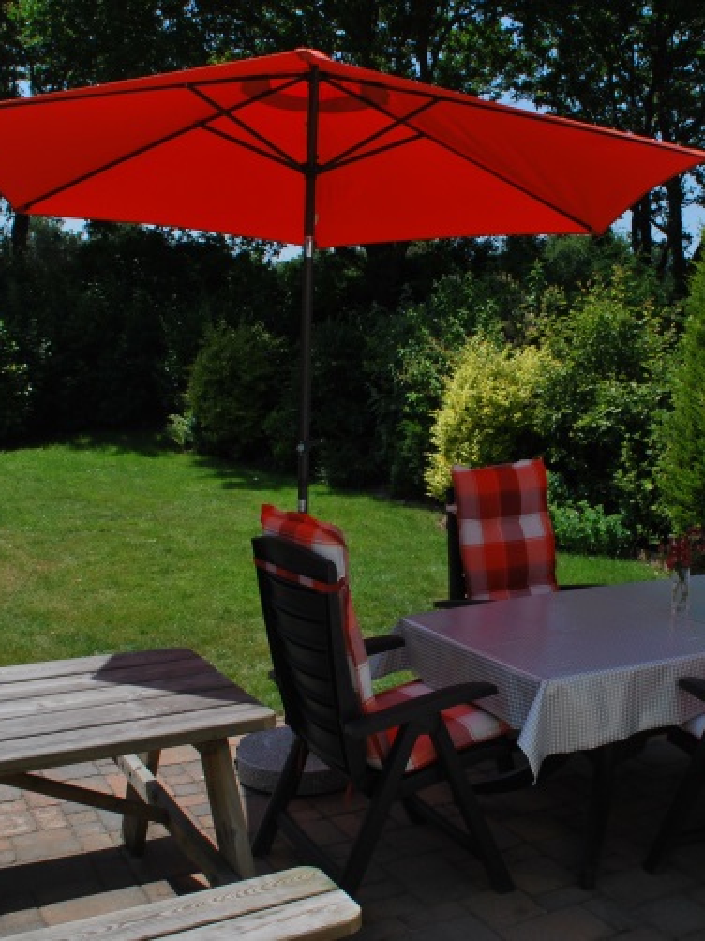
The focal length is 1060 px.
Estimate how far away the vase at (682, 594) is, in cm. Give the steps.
Endpoints: (681, 566), (681, 616)
True span ≈ 18.6 cm
Span in the image = 616 - 566 = 50 px
Distance = focal length × true span / span in the image = 1060 × 18.6 / 50 = 394.3 cm
